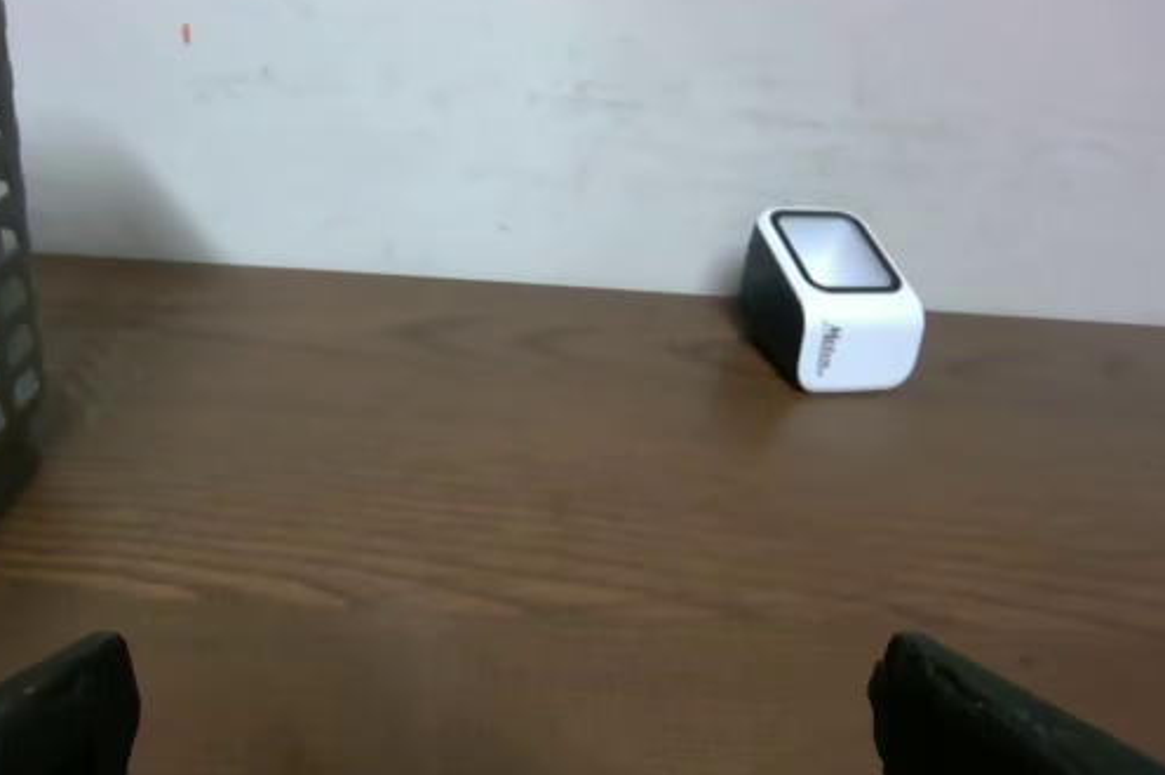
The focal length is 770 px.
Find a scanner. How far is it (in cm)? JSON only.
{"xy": [830, 301], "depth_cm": 47.4}
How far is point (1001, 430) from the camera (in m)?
0.484
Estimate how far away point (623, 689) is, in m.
0.297
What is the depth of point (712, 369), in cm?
52.2
